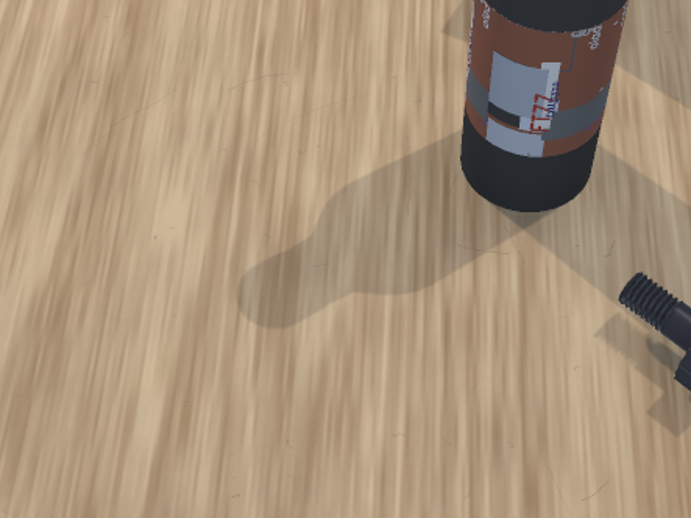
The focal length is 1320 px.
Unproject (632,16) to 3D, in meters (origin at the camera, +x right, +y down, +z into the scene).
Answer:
(0.142, -0.120, 0.651)

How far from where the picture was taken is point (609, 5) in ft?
1.595

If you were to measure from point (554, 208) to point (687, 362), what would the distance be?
0.105 m

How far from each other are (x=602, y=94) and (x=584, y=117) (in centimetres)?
1.2

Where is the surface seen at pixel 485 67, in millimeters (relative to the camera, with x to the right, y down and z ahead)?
(56, -76, 526)

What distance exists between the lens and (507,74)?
20.37 inches

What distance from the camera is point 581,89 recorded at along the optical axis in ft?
1.709

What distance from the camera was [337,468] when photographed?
51.9cm

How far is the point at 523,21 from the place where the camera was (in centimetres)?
49.0

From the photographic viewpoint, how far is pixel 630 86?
2.052 ft

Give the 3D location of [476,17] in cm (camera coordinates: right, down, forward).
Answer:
(5.2, -9.5, 51.6)

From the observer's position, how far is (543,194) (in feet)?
1.887

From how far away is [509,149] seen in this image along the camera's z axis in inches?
21.76

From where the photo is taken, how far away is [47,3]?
663 mm
